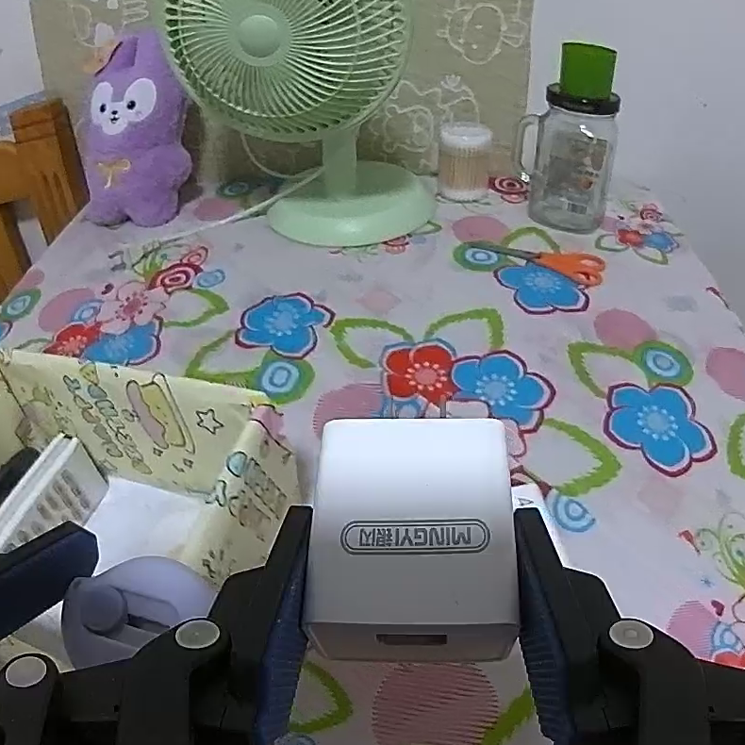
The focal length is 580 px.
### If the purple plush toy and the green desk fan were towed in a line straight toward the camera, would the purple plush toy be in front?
No

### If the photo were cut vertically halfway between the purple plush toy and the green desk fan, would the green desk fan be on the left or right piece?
Right

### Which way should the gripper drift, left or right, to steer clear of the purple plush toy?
Right

